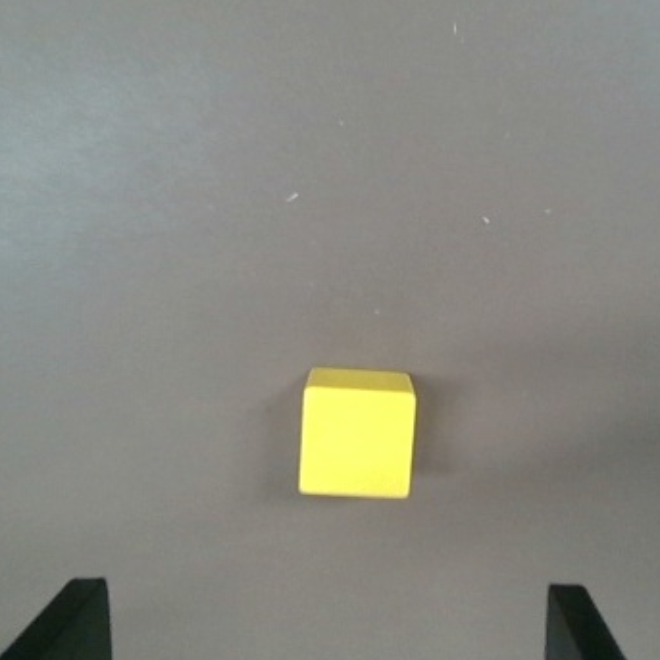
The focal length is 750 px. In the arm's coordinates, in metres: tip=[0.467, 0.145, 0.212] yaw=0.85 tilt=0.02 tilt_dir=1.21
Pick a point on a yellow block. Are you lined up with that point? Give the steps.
Yellow block: pixel (355, 410)
Spot straight below the gripper: (348, 427)
Gap right in the picture ≈ 0.003 m
Gap up in the picture ≈ 0.007 m
Picture right, in the arm's axes = (cos(yaw), sin(yaw)) = (cos(0.85), sin(0.85)) = (0.660, 0.751)
Picture up, in the arm's axes = (-sin(yaw), cos(yaw)) = (-0.751, 0.660)
Move = gap right × picture right + gap up × picture up = 0.003 × (0.660, 0.751) + 0.007 × (-0.751, 0.660) = (-0.003, 0.007) m
Target = tip + move = (0.467, 0.145) + (-0.003, 0.007) = (0.464, 0.152) m
Length of the move = √((-0.003)² + 0.007²) = 0.008 m
Lined up (within 0.02 m)? 0.008 < 0.02, so yes
